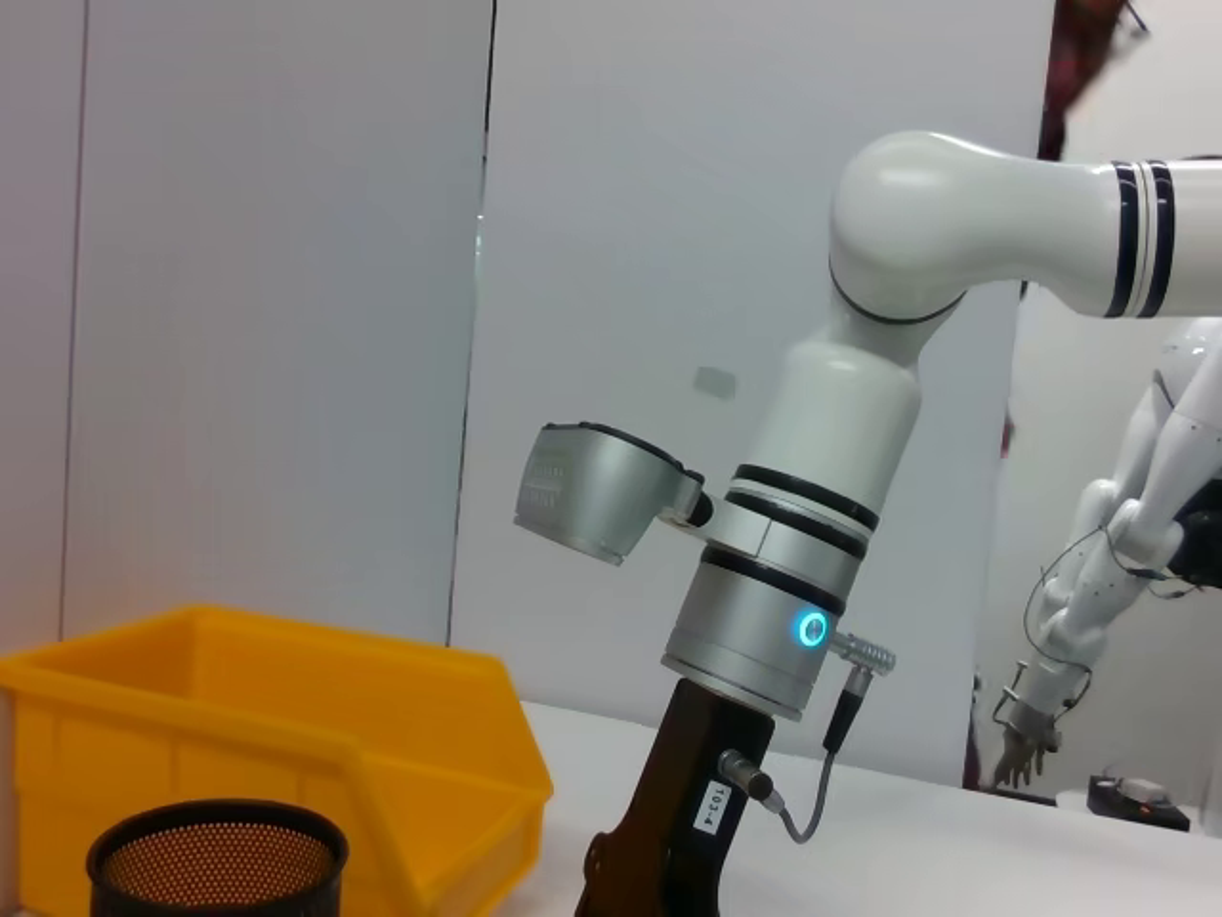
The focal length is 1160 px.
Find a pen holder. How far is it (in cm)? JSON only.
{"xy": [214, 858], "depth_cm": 42.6}
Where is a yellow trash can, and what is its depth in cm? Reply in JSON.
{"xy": [287, 736], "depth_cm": 46.5}
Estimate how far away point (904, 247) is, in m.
0.443
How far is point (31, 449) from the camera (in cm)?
52.3
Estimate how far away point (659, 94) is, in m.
0.862
